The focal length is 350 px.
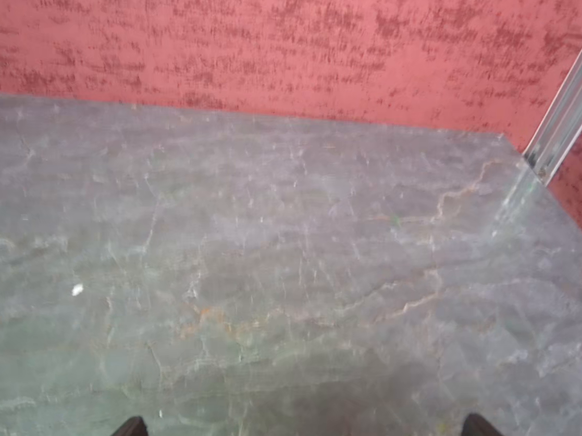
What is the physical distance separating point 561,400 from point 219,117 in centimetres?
42.5

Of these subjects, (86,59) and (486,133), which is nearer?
(86,59)

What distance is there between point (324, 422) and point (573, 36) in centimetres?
48.0

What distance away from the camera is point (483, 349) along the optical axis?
23.9cm

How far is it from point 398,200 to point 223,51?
261mm

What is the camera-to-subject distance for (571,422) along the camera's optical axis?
0.205 metres

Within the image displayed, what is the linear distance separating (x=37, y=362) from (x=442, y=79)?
0.471m

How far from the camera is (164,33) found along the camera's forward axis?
0.419 m

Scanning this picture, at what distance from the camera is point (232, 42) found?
420 mm

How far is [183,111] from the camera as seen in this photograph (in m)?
0.460

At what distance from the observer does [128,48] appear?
43.3cm

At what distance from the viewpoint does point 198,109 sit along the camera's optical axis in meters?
0.466

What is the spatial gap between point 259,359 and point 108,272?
133 mm

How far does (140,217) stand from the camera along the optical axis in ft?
1.031

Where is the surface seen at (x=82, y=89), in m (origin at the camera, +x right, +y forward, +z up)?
(-0.266, 0.468, 0.152)

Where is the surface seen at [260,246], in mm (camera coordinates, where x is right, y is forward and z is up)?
(-26, 298, -23)

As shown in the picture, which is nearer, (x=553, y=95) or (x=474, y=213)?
(x=474, y=213)

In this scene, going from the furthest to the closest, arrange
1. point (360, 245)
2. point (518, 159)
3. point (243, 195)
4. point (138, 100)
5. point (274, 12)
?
point (138, 100), point (518, 159), point (274, 12), point (243, 195), point (360, 245)

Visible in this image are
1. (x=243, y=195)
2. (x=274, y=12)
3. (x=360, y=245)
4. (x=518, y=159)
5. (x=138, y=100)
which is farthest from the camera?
(x=138, y=100)

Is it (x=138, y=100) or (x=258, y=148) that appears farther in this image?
(x=138, y=100)

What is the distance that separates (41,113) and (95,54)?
0.091 meters

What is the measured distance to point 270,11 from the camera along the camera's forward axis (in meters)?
0.399

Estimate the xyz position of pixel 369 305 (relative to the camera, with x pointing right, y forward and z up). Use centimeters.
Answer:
(6.0, 26.1, -6.2)
